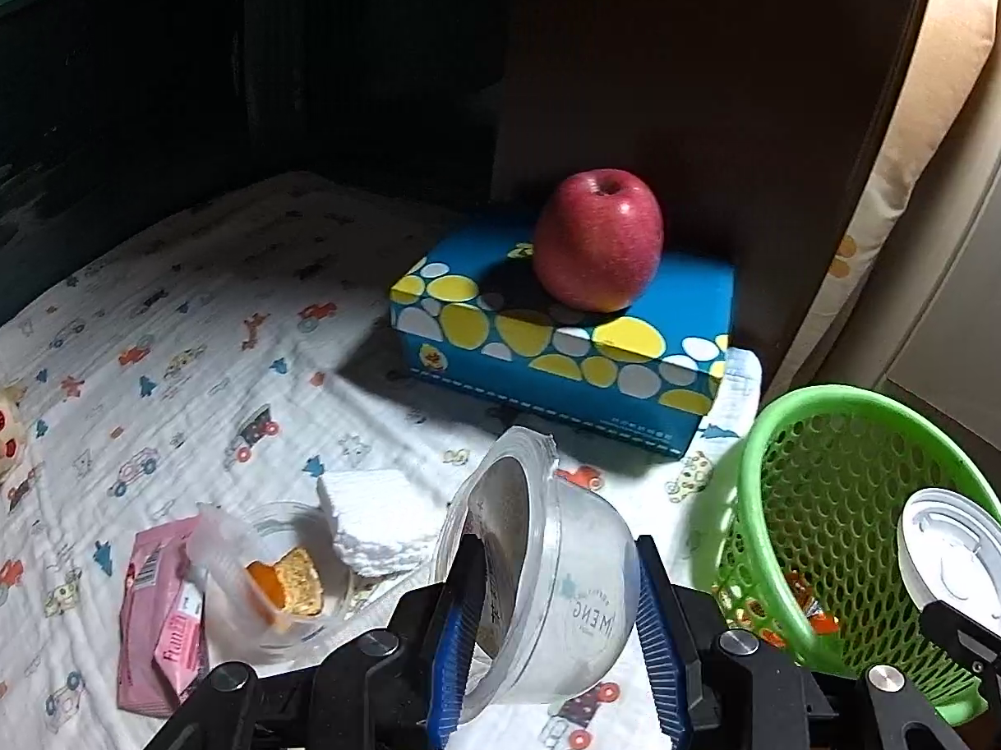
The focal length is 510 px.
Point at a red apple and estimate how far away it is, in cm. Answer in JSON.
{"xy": [597, 243], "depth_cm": 26.9}
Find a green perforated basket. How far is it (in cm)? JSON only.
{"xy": [830, 470], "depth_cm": 40.2}
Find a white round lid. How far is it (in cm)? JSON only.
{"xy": [957, 559], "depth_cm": 19.0}
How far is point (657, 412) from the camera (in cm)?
32.5
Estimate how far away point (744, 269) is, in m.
0.388
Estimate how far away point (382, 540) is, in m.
0.249
